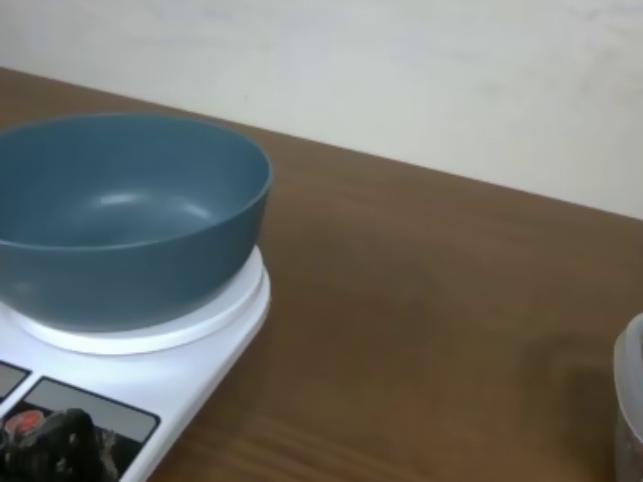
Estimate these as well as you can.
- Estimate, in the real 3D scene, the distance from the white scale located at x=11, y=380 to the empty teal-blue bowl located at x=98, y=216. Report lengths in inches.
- around 5.0 inches
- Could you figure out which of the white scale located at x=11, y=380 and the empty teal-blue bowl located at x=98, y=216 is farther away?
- the empty teal-blue bowl
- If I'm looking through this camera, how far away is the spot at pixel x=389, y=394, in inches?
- around 13.4 inches
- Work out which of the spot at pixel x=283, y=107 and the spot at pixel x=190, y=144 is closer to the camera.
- the spot at pixel x=190, y=144
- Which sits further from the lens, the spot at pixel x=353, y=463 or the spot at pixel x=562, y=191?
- the spot at pixel x=562, y=191
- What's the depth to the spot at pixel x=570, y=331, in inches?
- around 15.8 inches
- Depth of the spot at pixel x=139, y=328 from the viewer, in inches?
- around 12.1 inches
